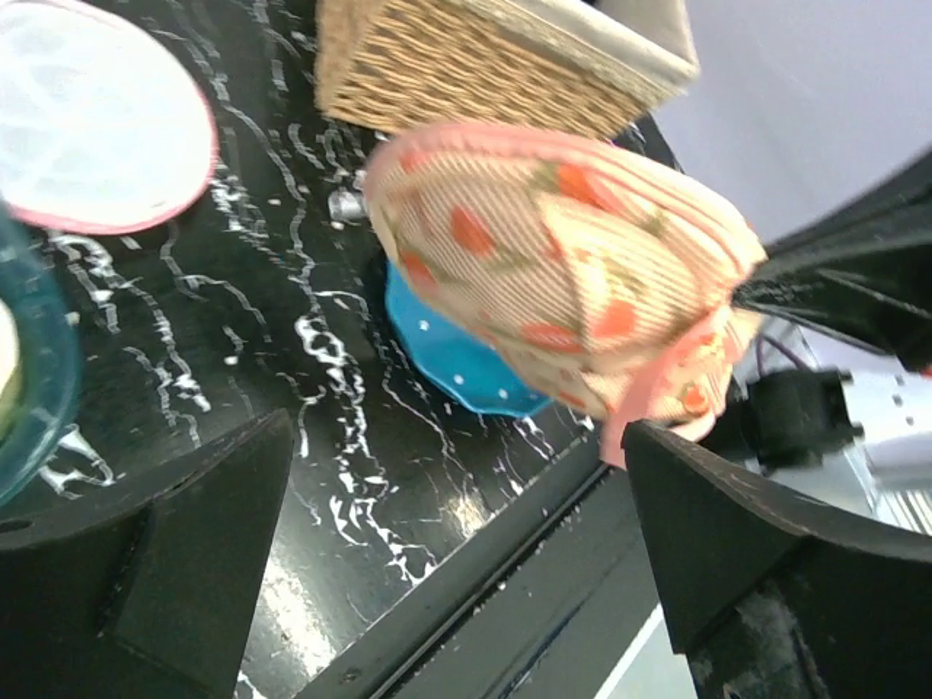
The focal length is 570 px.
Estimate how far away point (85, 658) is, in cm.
6.8
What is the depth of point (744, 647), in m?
0.08
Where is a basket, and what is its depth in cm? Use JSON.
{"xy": [402, 64], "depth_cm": 41.9}
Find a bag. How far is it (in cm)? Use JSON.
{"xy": [571, 251], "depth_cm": 19.2}
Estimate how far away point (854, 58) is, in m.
0.61
